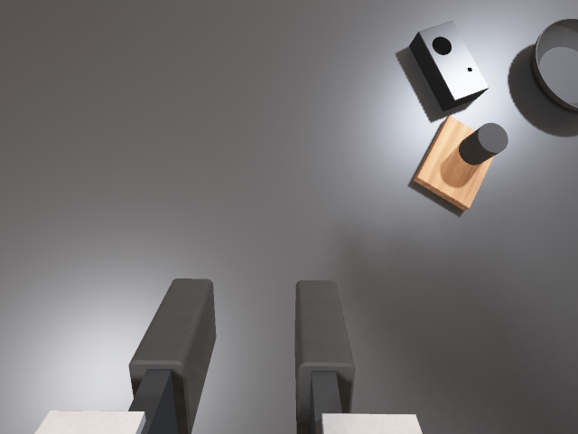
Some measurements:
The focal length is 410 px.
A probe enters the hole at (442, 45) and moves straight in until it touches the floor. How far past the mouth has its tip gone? 1.5 cm
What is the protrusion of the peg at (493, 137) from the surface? 3.0 cm
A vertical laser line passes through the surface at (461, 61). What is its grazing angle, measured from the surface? 90 deg
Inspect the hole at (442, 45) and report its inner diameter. 1.8 cm
